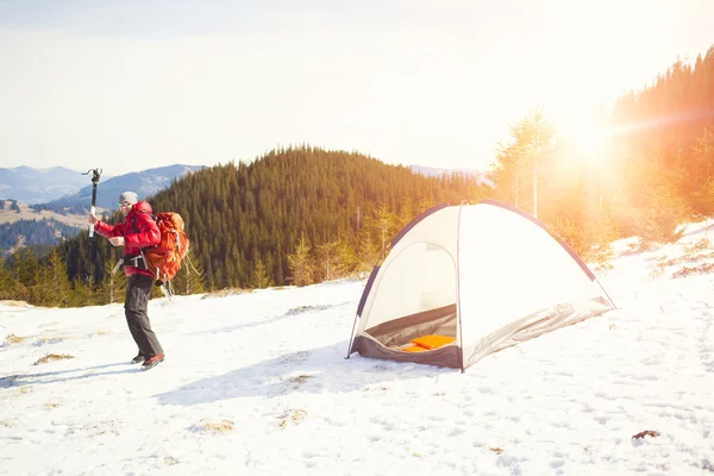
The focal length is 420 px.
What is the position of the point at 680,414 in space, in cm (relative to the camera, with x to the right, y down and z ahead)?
(322, 176, 416)

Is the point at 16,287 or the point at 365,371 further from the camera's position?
the point at 16,287

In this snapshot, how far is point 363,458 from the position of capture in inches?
166

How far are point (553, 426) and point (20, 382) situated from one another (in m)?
8.44

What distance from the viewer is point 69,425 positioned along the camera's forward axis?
5367 mm

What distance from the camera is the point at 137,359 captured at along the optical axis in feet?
26.0

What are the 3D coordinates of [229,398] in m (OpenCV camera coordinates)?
(-1.86, 2.33, 6.08)

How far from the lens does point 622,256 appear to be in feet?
52.7

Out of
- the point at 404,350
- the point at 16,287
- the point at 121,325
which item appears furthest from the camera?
the point at 16,287

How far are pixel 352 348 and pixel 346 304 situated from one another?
5.91 metres

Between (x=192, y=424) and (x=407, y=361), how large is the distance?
3.46 meters

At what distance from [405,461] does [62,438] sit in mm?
4119

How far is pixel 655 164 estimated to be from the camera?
145 feet

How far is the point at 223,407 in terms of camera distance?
5.72 metres

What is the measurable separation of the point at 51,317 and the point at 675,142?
318ft

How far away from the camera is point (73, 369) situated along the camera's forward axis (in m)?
7.91

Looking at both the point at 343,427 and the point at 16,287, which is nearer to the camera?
the point at 343,427

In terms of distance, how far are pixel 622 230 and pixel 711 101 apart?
70.1 metres

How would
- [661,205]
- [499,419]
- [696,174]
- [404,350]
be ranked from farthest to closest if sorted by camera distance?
1. [696,174]
2. [661,205]
3. [404,350]
4. [499,419]

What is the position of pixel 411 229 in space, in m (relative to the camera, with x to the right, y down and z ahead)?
(1.04, -0.17, 8.05)

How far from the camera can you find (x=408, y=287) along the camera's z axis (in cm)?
866

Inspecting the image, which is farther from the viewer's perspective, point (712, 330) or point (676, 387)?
point (712, 330)

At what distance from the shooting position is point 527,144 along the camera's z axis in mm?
24891
